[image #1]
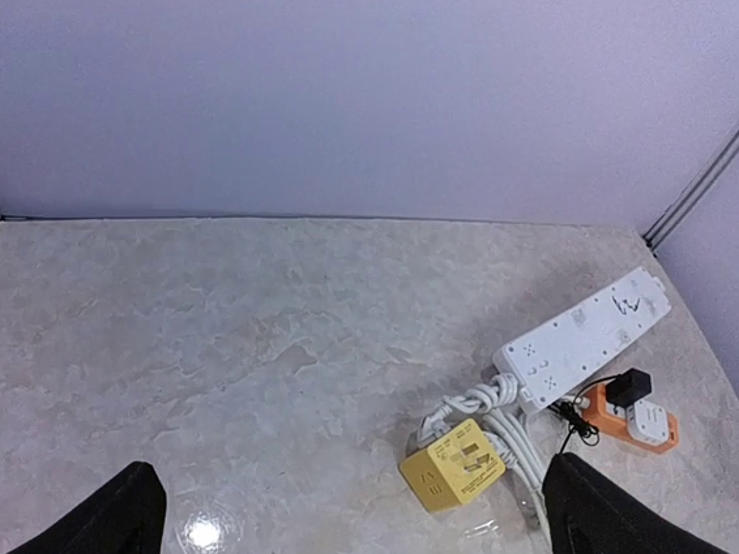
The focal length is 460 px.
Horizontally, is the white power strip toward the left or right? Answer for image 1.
Right.
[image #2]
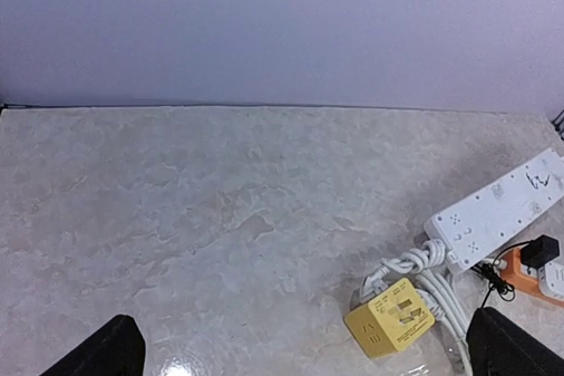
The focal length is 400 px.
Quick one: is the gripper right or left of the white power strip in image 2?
Left.
